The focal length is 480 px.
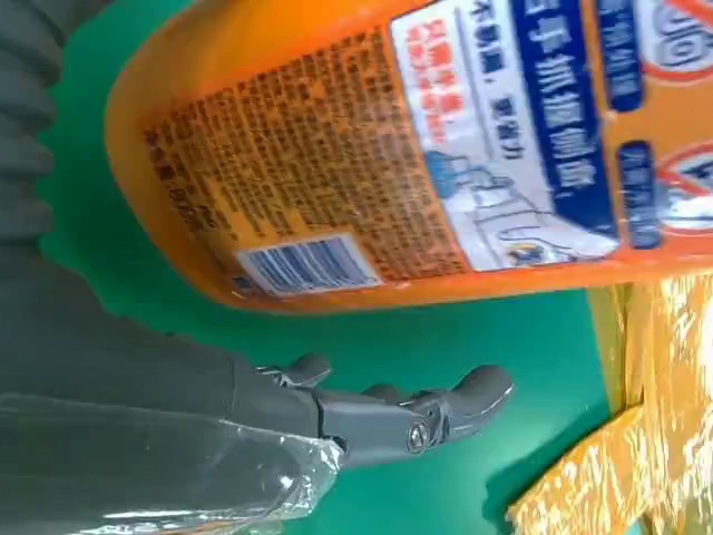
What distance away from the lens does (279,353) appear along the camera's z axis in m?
0.222

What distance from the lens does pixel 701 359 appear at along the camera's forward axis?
321mm

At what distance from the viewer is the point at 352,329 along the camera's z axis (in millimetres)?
231

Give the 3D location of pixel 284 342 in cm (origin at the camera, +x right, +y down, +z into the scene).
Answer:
(-3.2, 3.4, 22.2)

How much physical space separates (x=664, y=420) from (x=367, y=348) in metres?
0.246

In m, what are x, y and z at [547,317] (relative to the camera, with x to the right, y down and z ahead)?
(0.110, 0.029, 0.272)

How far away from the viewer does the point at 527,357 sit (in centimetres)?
27.4

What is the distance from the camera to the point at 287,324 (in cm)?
22.1

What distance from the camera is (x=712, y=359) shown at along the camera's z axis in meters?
0.327

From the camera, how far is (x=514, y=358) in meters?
0.271

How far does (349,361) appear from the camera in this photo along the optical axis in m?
0.235

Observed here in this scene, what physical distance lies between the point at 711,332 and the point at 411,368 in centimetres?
22.6

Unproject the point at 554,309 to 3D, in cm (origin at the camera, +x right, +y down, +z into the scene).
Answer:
(11.5, 2.4, 27.2)

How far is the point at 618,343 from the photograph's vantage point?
298mm
